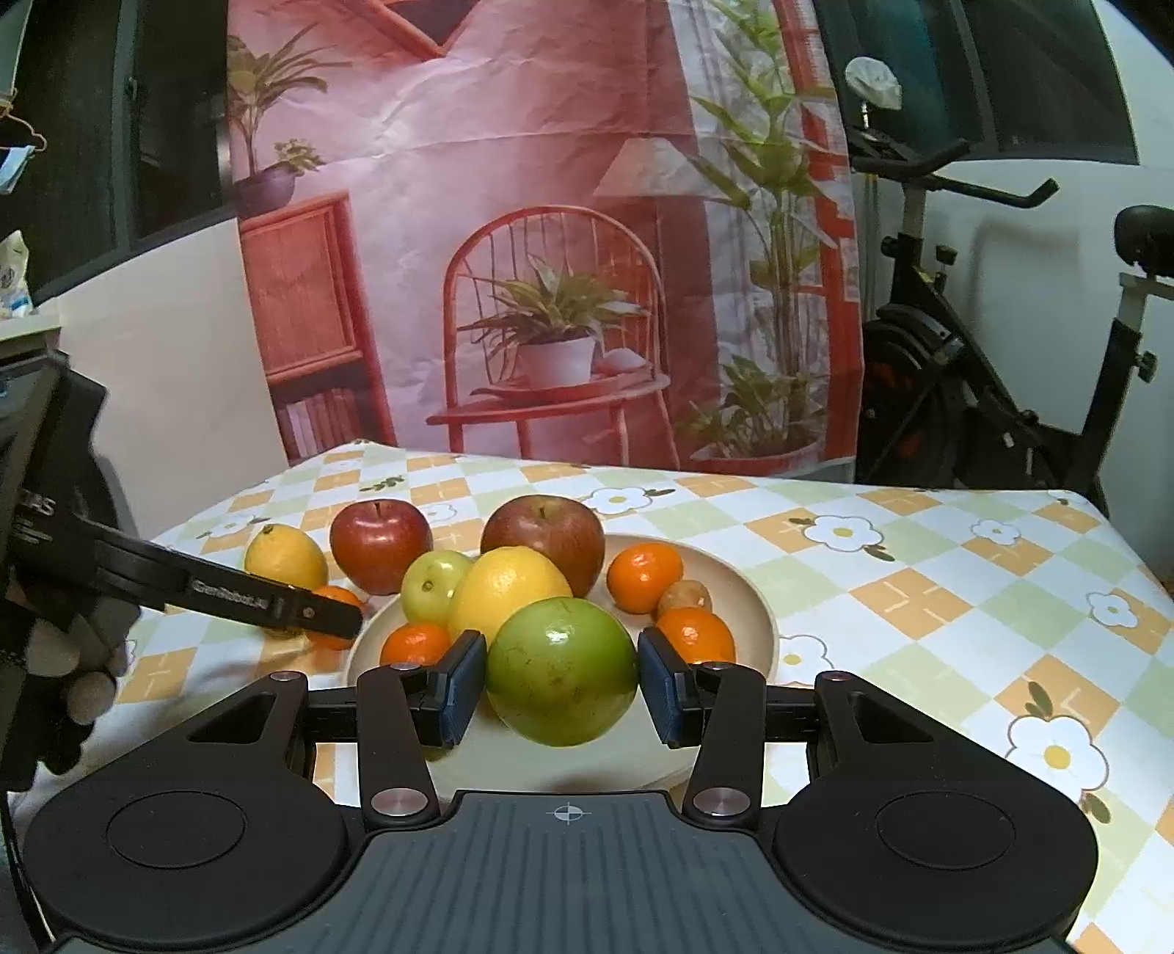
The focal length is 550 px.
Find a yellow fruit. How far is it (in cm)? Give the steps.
Position in the image: (511, 577)
Edges: (448, 622), (551, 561)
Size in the image = sqrt((551 - 448)^2 + (622 - 561)^2) = 120 px
True size ≈ 5.2 cm
Depth = focal length * true size / size in the image = 550 * 5.2 / 120 = 23.8 cm
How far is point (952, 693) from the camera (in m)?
0.19
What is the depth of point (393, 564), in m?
0.32
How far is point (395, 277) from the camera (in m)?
0.84
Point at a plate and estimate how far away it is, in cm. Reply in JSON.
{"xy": [495, 759], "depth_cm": 20.4}
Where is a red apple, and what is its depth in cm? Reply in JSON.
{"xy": [376, 538], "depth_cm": 31.3}
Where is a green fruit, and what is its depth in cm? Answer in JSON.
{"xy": [560, 671], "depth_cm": 12.7}
